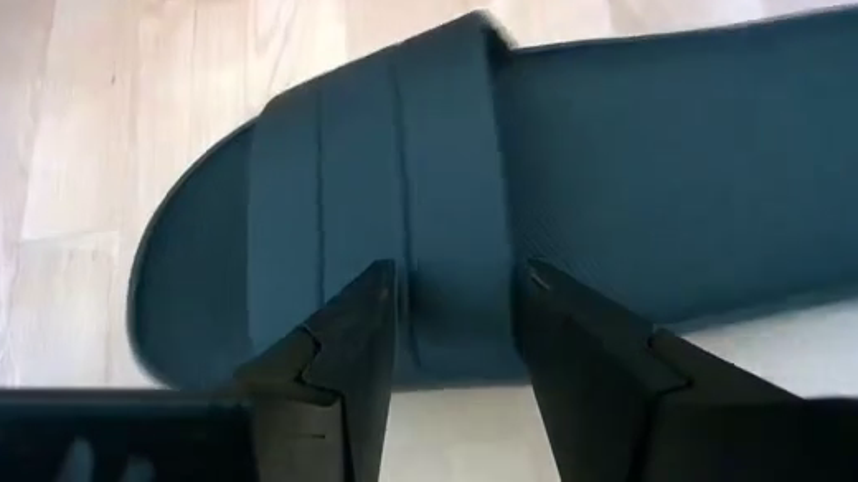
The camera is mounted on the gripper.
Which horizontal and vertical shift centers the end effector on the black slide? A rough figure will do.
7 cm to the right / 1 cm up
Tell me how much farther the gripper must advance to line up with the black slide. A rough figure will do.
4 cm
